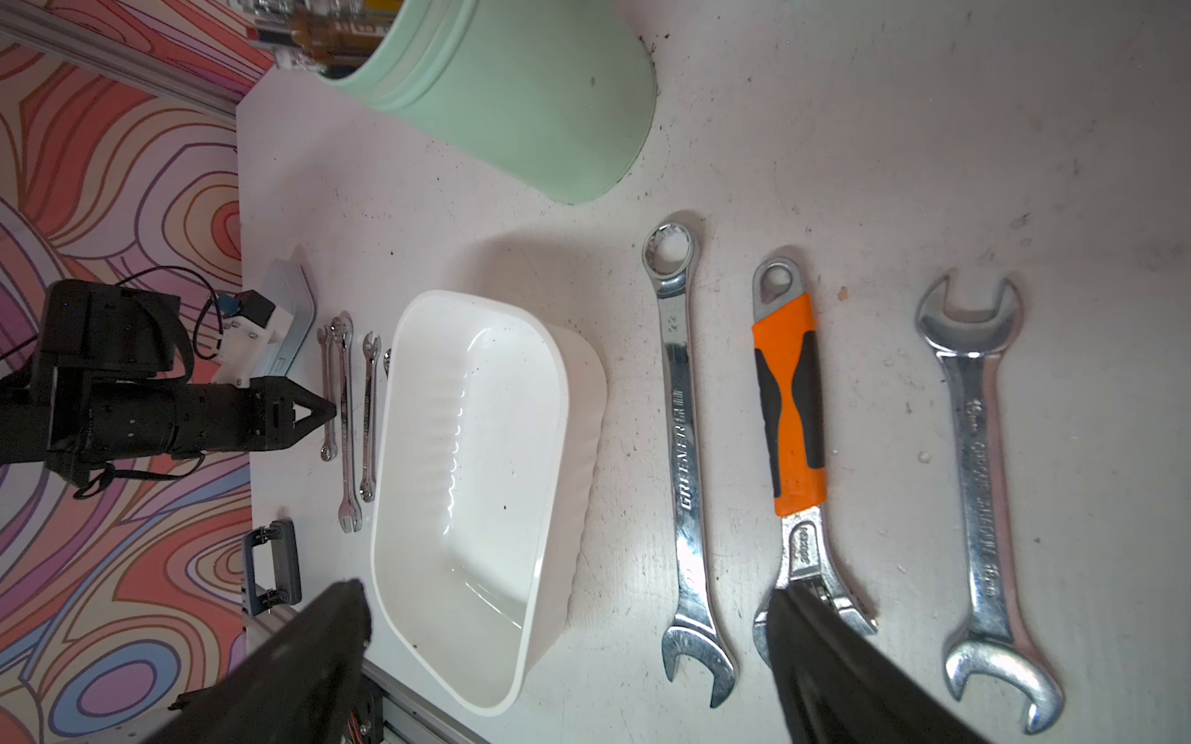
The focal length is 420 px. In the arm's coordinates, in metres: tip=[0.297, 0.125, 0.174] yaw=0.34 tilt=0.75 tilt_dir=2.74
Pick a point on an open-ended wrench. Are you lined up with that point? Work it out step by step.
Open-ended wrench: pixel (692, 637)
Going straight down, the gripper lands at: (749, 475)
Error right in the image ≈ -0.031 m
Error up in the image ≈ -0.093 m
Image right, in the arm's axes = (cos(yaw), sin(yaw)) = (cos(0.34), sin(0.34)) = (0.943, 0.333)
Image up, in the arm's axes = (-sin(yaw), cos(yaw)) = (-0.333, 0.943)
Move = error right · image right + error up · image up = -0.031 · (0.943, 0.333) + (-0.093) · (-0.333, 0.943) = (0.002, -0.098) m
New position = tip + move = (0.297, 0.125) + (0.002, -0.098) = (0.299, 0.027) m
Length of the move = √(0.002² + (-0.098)²) = 0.098 m
Lined up (within 0.02 m)? 0.098 ≥ 0.02, so no
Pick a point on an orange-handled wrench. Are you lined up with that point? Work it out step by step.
Orange-handled wrench: pixel (783, 339)
Going straight down, the gripper lands at: (749, 475)
Error right in the image ≈ 0.020 m
Error up in the image ≈ 0.069 m
Image right, in the arm's axes = (cos(yaw), sin(yaw)) = (cos(0.34), sin(0.34)) = (0.943, 0.333)
Image up, in the arm's axes = (-sin(yaw), cos(yaw)) = (-0.333, 0.943)
Move = error right · image right + error up · image up = 0.020 · (0.943, 0.333) + 0.069 · (-0.333, 0.943) = (-0.004, 0.072) m
New position = tip + move = (0.297, 0.125) + (-0.004, 0.072) = (0.293, 0.197) m
Length of the move = √((-0.004)² + 0.072²) = 0.072 m
Lined up (within 0.02 m)? 0.072 ≥ 0.02, so no
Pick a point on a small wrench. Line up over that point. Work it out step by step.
Small wrench: pixel (370, 339)
Going straight down, the gripper lands at: (749, 475)
Error right in the image ≈ -0.385 m
Error up in the image ≈ 0.086 m
Image right, in the arm's axes = (cos(yaw), sin(yaw)) = (cos(0.34), sin(0.34)) = (0.943, 0.333)
Image up, in the arm's axes = (-sin(yaw), cos(yaw)) = (-0.333, 0.943)
Move = error right · image right + error up · image up = -0.385 · (0.943, 0.333) + 0.086 · (-0.333, 0.943) = (-0.392, -0.047) m
New position = tip + move = (0.297, 0.125) + (-0.392, -0.047) = (-0.095, 0.078) m
Length of the move = √((-0.392)² + (-0.047)²) = 0.395 m
Lined up to begin with (within 0.02 m)? 0.395 ≥ 0.02, so no
